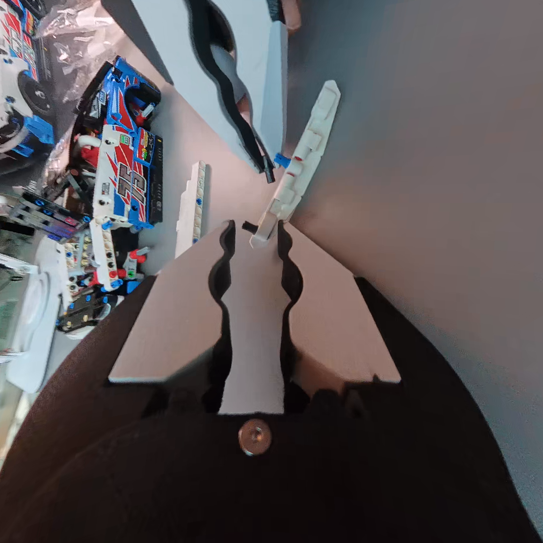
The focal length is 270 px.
State how much farther from the camera the partly built car at pixel (128, 149) is than the point at (46, 431). I need it in m.
Answer: 0.185 m.
Need depth of the long white beam assembly at pixel (302, 166) from the camera. I need it in m.
Answer: 0.145 m.
How far is the point at (157, 158) from me, looking through this camera (m)?
Answer: 0.252 m.
please estimate depth for the point at (361, 185)
I need it in m.
Answer: 0.134 m.
Give the depth of the point at (491, 387) relative to the camera. I need it in m.
Answer: 0.098 m.
Between the long white beam assembly at pixel (302, 166) and the point at (46, 431), how far is it (m)?
Answer: 0.140 m.
